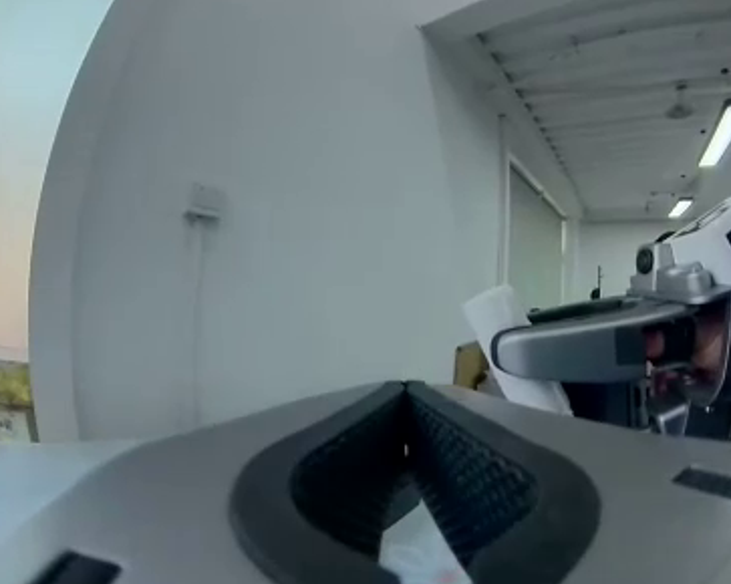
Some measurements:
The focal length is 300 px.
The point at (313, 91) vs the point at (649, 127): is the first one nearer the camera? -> yes
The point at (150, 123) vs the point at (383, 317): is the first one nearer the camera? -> yes
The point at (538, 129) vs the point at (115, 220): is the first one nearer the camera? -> no
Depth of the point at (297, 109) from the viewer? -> Close to 83.7 centimetres.
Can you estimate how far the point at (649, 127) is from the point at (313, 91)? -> ~320.3 centimetres
